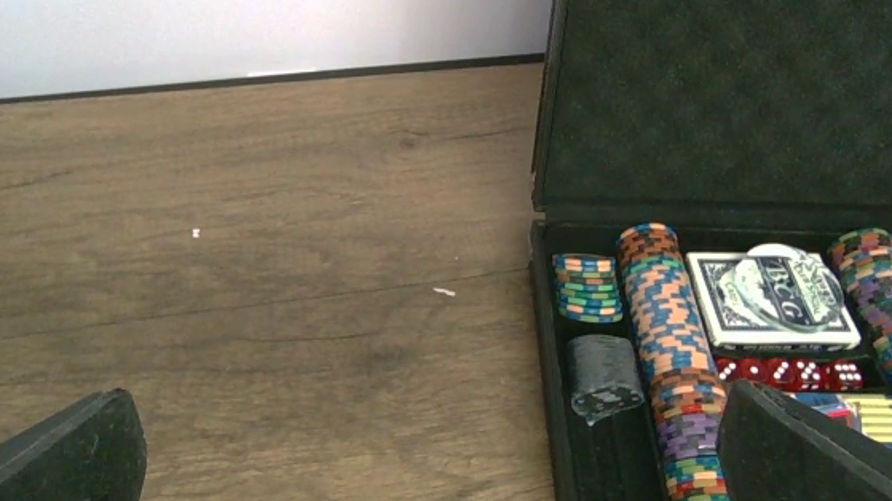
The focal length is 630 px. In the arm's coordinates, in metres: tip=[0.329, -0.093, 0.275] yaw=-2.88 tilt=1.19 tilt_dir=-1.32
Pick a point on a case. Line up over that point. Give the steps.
Case: at (741, 48)
Spot straight below the gripper: below the image
Error right in the image ≈ 0.192 m
Error up in the image ≈ 0.281 m
Image right, in the arm's axes = (cos(yaw), sin(yaw)) = (cos(-2.88), sin(-2.88)) = (-0.966, -0.259)
Image up, in the arm's axes = (-sin(yaw), cos(yaw)) = (0.259, -0.966)
Move = error right × image right + error up × image up = 0.192 × (-0.966, -0.259) + 0.281 × (0.259, -0.966) = (-0.113, -0.321) m
Target = tip + move = (0.329, -0.093) + (-0.113, -0.321) = (0.216, -0.414) m
Distance to move = √((-0.113)² + (-0.321)²) = 0.340 m
Already lined up (within 0.02 m)? 0.340 ≥ 0.02, so no
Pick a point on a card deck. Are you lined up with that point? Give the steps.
Card deck: at (773, 297)
Spot straight below the gripper: below the image
Error right in the image ≈ 0.219 m
Error up in the image ≈ 0.177 m
Image right, in the arm's axes = (cos(yaw), sin(yaw)) = (cos(-2.88), sin(-2.88)) = (-0.966, -0.259)
Image up, in the arm's axes = (-sin(yaw), cos(yaw)) = (0.259, -0.966)
Move = error right × image right + error up × image up = 0.219 × (-0.966, -0.259) + 0.177 × (0.259, -0.966) = (-0.166, -0.228) m
Target = tip + move = (0.329, -0.093) + (-0.166, -0.228) = (0.163, -0.321) m
Distance to move = √((-0.166)² + (-0.228)²) = 0.282 m
Lined up (within 0.02 m)? 0.282 ≥ 0.02, so no
